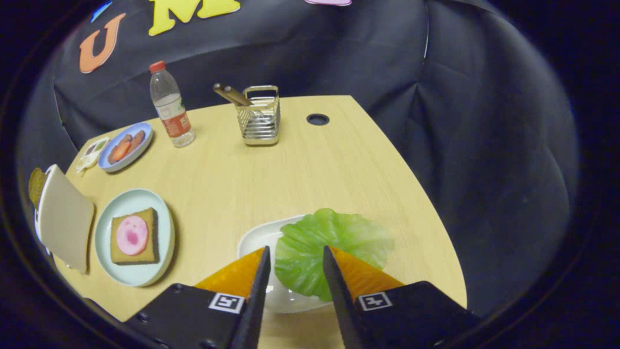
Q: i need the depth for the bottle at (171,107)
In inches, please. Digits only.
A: 11.1
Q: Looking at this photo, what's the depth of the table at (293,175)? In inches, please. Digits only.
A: 12.7
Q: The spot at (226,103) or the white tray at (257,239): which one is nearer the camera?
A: white tray at (257,239)
